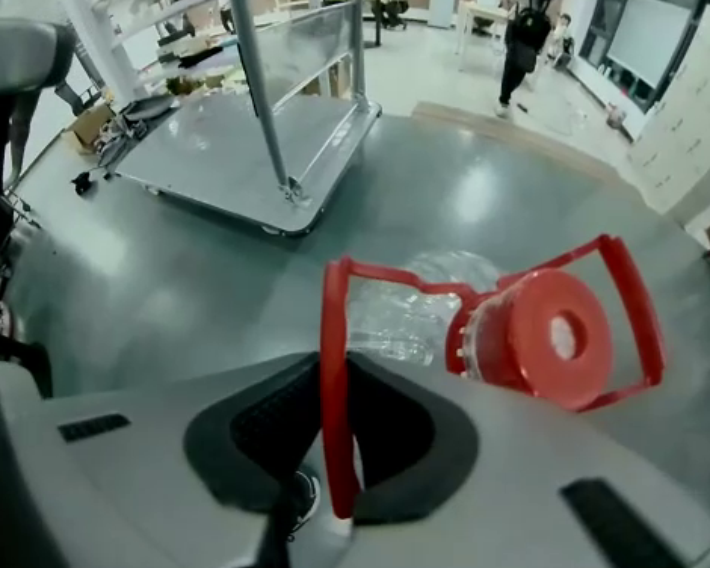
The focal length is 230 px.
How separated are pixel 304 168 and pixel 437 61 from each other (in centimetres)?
303.8

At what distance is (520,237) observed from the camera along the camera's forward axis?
0.663 m

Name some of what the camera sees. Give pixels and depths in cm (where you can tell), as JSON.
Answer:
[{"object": "cap", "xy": [556, 337]}, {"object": "cart", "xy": [256, 166], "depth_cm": 58.8}, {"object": "red handle", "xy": [337, 379]}]

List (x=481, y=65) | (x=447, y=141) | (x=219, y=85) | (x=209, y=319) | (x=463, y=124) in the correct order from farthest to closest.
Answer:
(x=481, y=65), (x=219, y=85), (x=463, y=124), (x=447, y=141), (x=209, y=319)

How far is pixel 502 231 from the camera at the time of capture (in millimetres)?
670

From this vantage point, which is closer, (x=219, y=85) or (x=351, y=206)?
(x=351, y=206)

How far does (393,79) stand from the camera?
1730mm

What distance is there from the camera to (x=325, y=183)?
551 mm

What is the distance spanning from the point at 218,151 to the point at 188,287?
0.486 metres

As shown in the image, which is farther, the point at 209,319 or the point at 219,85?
the point at 219,85

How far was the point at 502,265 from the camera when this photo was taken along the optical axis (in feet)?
2.071

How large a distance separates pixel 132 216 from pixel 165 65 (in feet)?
5.200

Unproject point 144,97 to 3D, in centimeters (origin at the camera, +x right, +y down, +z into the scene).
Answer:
(-194.4, -163.7, 114.7)

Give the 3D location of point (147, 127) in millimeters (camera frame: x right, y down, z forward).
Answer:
(-1567, -1115, 1058)

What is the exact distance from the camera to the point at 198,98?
832 millimetres

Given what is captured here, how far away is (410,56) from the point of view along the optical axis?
6.632ft

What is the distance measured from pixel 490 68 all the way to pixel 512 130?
6.444 ft

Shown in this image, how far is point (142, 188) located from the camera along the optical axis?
85.2 centimetres
